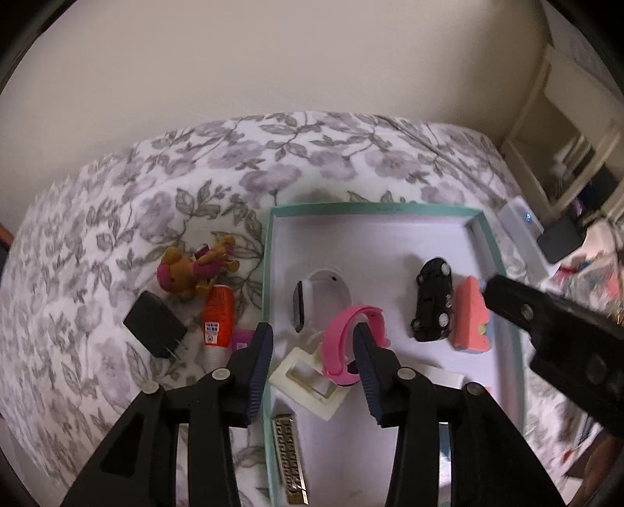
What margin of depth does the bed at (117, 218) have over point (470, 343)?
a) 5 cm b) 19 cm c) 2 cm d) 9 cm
d)
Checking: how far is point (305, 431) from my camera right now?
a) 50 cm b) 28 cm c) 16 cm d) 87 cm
c)
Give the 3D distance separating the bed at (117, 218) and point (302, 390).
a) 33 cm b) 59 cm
a)
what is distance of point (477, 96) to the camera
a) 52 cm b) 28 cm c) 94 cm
b)
